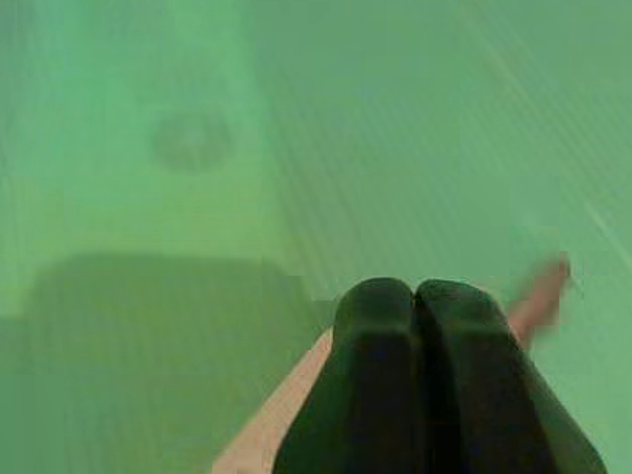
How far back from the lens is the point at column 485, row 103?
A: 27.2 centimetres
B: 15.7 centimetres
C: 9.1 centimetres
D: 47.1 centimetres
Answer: B: 15.7 centimetres
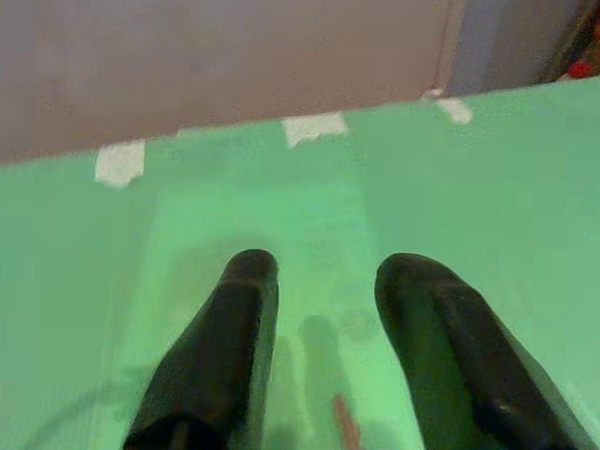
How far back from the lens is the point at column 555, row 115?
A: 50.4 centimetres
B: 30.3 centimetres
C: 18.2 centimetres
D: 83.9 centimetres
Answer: B: 30.3 centimetres
